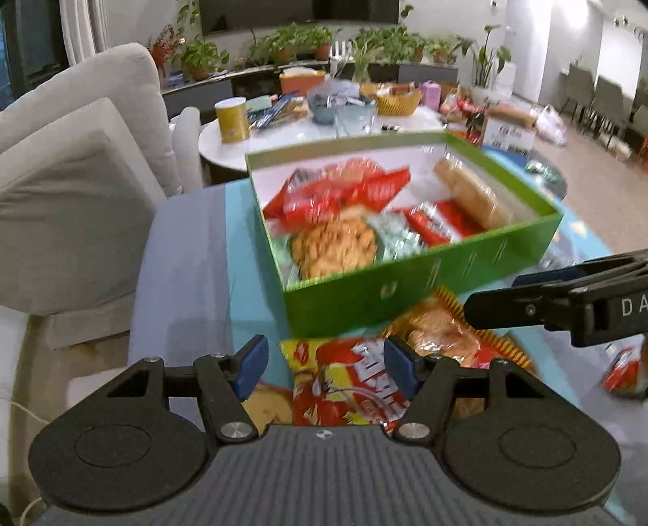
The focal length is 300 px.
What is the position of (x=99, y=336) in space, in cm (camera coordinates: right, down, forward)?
(-59.7, 17.4, 63.1)

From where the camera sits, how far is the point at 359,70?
97.1 centimetres

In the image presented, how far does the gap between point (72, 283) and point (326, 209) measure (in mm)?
588

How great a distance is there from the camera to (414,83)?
84.26 inches

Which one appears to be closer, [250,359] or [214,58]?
[250,359]

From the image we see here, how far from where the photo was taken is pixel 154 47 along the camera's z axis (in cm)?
143.5

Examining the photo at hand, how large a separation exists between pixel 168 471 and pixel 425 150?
417mm

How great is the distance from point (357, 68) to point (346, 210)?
1026 mm

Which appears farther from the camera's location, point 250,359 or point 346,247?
point 346,247

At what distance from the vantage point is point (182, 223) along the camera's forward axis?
34.0 centimetres

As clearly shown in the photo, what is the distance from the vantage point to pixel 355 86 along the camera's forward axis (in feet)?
2.833

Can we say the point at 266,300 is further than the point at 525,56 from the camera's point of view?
No

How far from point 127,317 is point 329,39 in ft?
7.376

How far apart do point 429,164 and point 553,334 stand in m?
0.275

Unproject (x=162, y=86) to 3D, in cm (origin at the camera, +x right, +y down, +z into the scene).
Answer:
(-117.4, -134.3, 166.7)

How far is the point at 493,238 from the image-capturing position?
20.8 centimetres

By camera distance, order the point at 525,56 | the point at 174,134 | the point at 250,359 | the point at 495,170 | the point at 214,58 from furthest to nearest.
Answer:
the point at 525,56
the point at 214,58
the point at 174,134
the point at 495,170
the point at 250,359

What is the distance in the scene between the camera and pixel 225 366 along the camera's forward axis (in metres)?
0.098

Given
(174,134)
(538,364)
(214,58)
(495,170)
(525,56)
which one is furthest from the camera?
(525,56)

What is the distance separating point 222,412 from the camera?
0.219 ft

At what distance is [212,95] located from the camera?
177.1cm

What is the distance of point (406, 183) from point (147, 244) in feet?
0.962

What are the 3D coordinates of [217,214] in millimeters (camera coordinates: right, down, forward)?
(-130, -69, 348)
